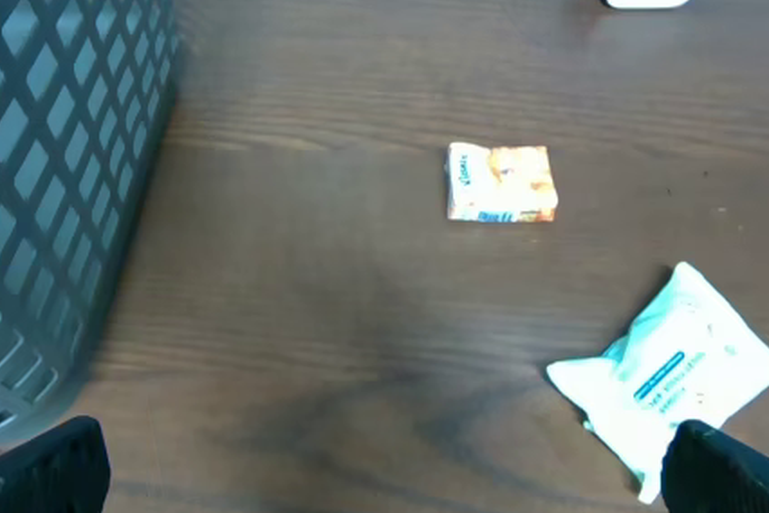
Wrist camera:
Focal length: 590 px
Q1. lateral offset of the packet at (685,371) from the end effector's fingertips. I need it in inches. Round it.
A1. 7 in to the right

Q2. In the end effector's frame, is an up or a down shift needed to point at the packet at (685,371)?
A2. down

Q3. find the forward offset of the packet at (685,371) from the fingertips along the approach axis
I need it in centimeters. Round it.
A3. ~19 cm

